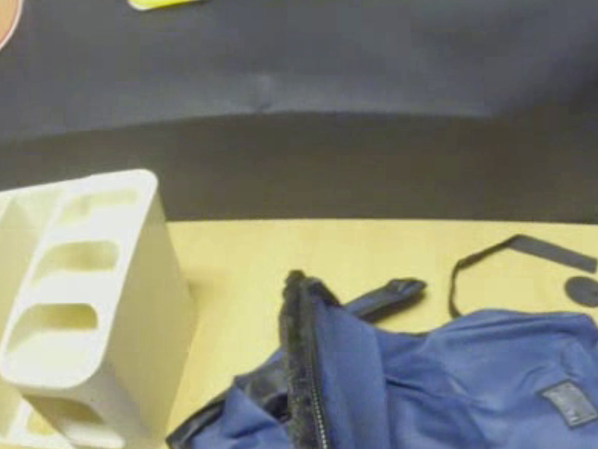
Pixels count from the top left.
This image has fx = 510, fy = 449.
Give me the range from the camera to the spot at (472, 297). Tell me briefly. Approximately 22.4in.
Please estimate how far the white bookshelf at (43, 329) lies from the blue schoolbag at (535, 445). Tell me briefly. Best guess: 17.2in.
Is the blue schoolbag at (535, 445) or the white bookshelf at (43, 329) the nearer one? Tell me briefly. Looks like the blue schoolbag.
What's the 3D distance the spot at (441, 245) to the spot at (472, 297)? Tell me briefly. Estimated: 4.5in.
